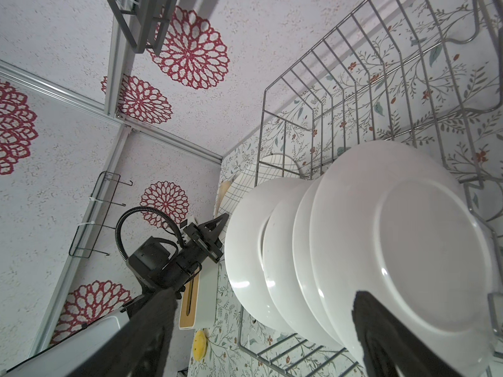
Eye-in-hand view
With respect to the gripper tips, the lateral displacement of the plate at pixel 392,216 is 10.1 cm right.
To center on the dish rack at pixel 339,101, the arm must translate right.
In the pointing direction, the distance still to close between the jaws and the plate at pixel 392,216 is 7.4 cm.
As shown by the wrist cam, the gripper reaches the dish rack at pixel 339,101 in aim by moving up.
The depth at the dish rack at pixel 339,101 is 44.2 cm.
